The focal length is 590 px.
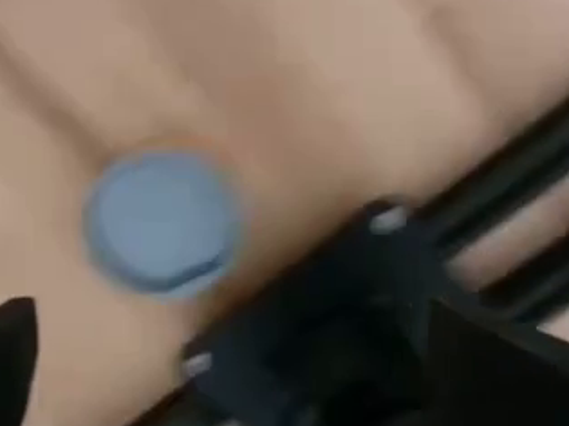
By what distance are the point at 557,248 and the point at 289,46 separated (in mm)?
149

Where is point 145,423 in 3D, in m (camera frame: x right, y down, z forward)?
(-0.071, 0.107, 0.291)

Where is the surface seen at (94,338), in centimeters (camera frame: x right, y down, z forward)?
(-9.4, 6.2, 27.9)

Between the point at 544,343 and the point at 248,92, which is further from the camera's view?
the point at 248,92

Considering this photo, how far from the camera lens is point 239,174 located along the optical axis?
10.35 inches

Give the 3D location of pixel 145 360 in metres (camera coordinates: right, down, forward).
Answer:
(-0.070, 0.074, 0.286)

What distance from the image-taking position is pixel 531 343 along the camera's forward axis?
0.09 meters

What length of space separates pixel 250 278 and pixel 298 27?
0.373 ft

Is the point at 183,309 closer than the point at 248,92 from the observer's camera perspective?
No

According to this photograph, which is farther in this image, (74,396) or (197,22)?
(74,396)

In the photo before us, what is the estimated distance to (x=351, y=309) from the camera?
9.92 inches

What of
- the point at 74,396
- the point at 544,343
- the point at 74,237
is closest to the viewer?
the point at 544,343

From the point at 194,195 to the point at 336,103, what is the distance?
7.3 cm

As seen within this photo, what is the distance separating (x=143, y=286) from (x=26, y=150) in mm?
82

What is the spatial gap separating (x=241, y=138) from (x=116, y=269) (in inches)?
3.33

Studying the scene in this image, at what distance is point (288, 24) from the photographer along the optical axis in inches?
9.71

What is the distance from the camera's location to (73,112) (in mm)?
245

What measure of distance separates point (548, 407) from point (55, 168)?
0.22 meters

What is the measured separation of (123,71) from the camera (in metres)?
0.24

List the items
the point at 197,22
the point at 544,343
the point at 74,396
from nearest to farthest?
the point at 544,343, the point at 197,22, the point at 74,396

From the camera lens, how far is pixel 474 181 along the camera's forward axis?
27.5cm

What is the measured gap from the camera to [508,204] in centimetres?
27.2

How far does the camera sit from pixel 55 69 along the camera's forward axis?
239 mm
